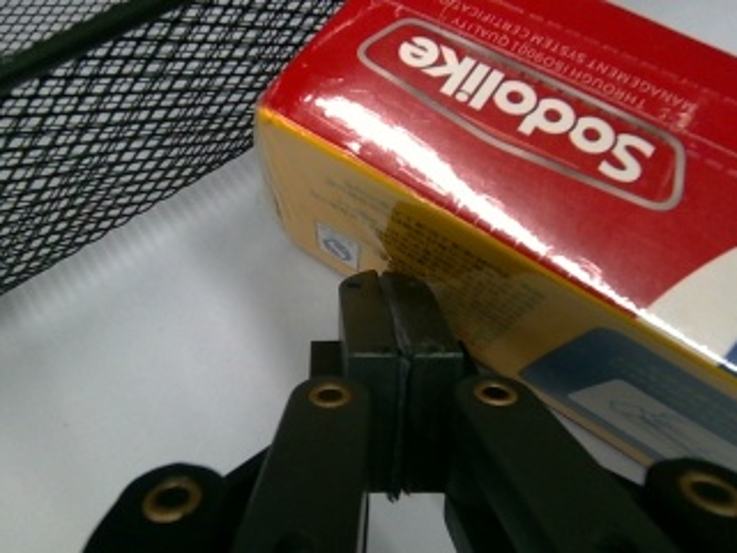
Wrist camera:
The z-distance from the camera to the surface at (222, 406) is 115 mm.
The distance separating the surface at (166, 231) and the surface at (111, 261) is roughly 16 mm.
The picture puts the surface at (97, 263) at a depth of 125 mm.
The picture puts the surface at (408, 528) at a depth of 108 mm.
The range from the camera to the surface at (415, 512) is 109 mm.
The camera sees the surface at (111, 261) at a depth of 126 mm.
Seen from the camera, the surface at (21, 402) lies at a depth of 113 mm.
